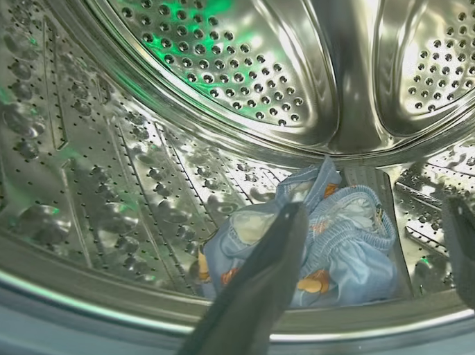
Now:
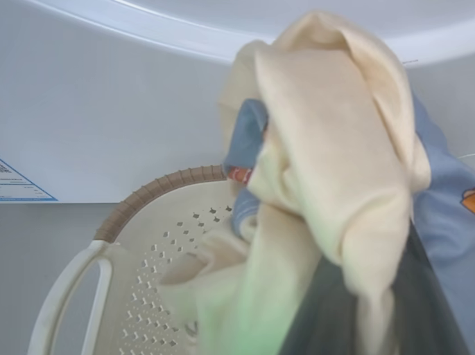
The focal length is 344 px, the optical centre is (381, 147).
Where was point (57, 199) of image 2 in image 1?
out of view
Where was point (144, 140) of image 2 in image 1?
out of view
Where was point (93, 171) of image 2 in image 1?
out of view
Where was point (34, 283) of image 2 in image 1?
out of view
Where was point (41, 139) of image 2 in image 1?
out of view
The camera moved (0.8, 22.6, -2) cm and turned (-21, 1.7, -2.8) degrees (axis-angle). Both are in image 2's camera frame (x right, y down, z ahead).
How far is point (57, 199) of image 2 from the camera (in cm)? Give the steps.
Same point in image 1: out of view, so can't triangulate
Depth by eye ≈ 31.2 cm
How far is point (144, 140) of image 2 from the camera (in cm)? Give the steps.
Same point in image 1: out of view, so can't triangulate
Depth by eye ≈ 25.1 cm
